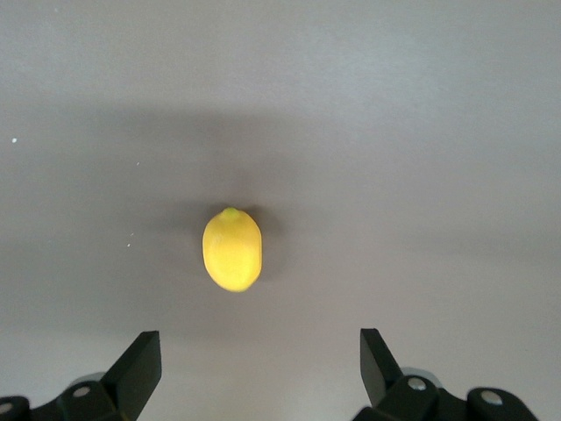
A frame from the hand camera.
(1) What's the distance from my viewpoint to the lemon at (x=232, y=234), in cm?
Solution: 32.8 centimetres
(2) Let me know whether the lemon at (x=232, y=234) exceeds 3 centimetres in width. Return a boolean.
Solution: true
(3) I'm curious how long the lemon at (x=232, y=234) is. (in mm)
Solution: 86 millimetres
